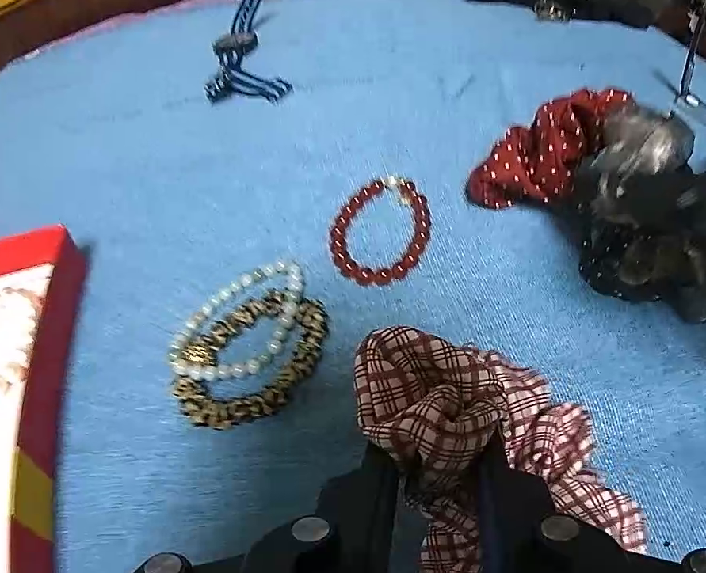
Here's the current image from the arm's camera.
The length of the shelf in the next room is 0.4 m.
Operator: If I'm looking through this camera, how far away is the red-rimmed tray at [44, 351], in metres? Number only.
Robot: 0.171
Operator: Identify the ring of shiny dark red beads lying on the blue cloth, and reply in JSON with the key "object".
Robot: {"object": "beaded bracelet"}
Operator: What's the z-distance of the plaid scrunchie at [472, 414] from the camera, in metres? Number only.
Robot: 0.102
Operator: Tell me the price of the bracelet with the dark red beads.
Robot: Can't tell from the photo.
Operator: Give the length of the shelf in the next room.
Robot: 0.4 m
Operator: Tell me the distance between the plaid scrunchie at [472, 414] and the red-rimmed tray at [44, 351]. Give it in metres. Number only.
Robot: 0.170
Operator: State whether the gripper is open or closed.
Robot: The gripper is closed on a piece of fabric.
